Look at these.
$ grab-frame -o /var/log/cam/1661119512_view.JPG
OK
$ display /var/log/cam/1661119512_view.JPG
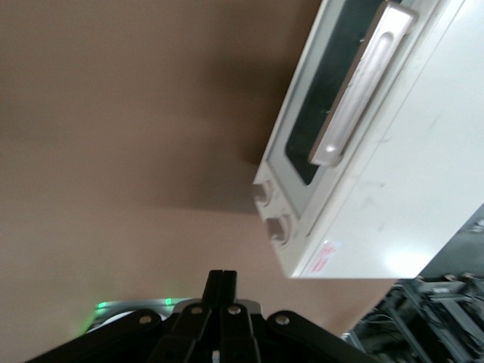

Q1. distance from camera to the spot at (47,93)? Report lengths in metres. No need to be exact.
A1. 0.34 metres

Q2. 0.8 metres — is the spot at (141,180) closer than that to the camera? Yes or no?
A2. yes

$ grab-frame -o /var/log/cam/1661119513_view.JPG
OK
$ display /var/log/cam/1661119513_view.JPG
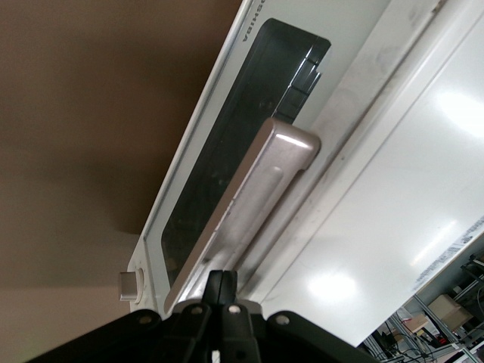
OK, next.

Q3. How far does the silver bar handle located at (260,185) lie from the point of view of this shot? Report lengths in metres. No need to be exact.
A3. 0.14 metres

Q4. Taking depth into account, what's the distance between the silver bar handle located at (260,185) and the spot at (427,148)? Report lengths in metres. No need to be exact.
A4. 0.08 metres

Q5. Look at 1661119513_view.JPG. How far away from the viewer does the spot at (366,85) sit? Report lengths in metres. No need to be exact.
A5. 0.12 metres

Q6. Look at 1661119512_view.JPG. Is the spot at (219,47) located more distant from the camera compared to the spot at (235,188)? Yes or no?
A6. no

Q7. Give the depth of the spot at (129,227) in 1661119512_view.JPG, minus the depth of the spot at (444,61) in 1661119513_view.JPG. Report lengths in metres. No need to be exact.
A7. 0.38 metres

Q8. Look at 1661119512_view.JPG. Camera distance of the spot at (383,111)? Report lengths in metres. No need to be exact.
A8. 0.23 metres

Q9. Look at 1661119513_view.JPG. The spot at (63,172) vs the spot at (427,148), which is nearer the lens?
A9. the spot at (427,148)

